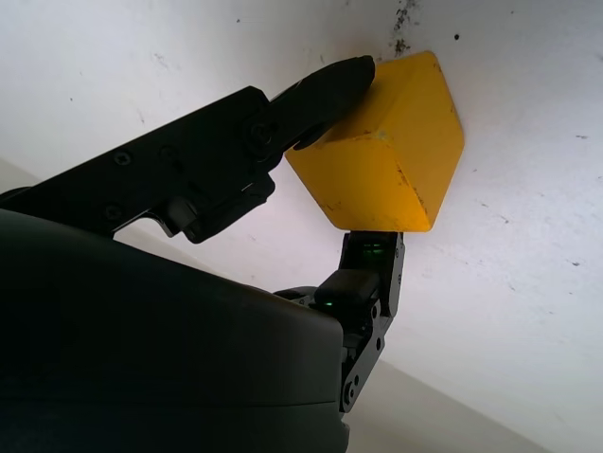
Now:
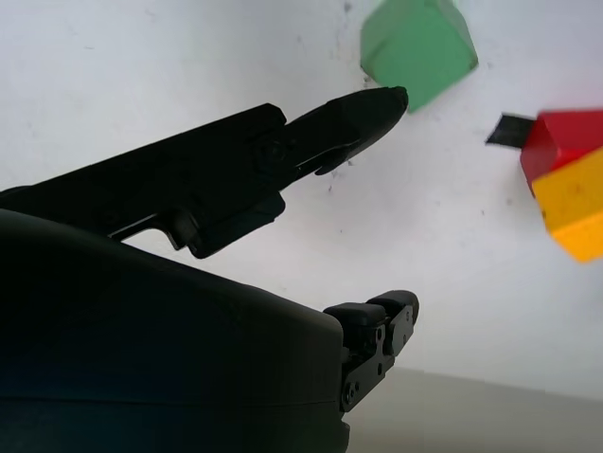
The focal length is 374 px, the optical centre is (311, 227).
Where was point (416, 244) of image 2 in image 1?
[446, 263]
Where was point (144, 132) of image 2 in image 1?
out of view
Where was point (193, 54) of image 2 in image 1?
out of view
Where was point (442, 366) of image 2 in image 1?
[425, 376]
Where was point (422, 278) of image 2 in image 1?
[437, 299]
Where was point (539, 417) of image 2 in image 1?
out of view
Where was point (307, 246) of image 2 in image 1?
[289, 206]
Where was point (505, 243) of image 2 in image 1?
[587, 314]
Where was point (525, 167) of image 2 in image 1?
out of view
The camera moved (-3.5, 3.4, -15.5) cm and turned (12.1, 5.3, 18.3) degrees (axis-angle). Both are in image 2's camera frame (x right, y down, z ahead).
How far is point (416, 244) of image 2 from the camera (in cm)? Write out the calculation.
Same point in image 1: (446, 263)
Lens distortion: small
With the camera's turn undone = (446, 263) rotated by (-12.1, -5.3, -18.3) degrees = (429, 302)
Shift in y = 302 - 244 = 58 px
Pixels from centre = 302 - 227 = 75 px
Depth = (focal length * move down - pixels from centre * move ahead) / shift = (374 * 3.4 - 75 * (-15.5)) / 58 = (1271.6 - (-1162.5)) / 58 = 2434.1 / 58 = 42.0 cm
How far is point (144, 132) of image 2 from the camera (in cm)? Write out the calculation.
Same point in image 1: out of view, so can't triangulate
Depth: about 33.9 cm
